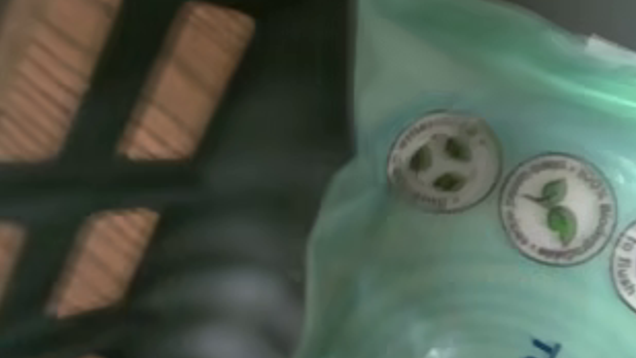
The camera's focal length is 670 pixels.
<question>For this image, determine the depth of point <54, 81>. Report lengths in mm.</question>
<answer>about 90 mm</answer>
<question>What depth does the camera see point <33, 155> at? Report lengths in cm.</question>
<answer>about 9.4 cm</answer>
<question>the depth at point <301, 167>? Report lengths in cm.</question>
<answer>about 11.8 cm</answer>
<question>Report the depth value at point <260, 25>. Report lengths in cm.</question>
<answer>about 10.7 cm</answer>
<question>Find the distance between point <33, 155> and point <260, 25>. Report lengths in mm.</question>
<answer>about 36 mm</answer>
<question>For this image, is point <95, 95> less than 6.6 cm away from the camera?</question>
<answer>no</answer>
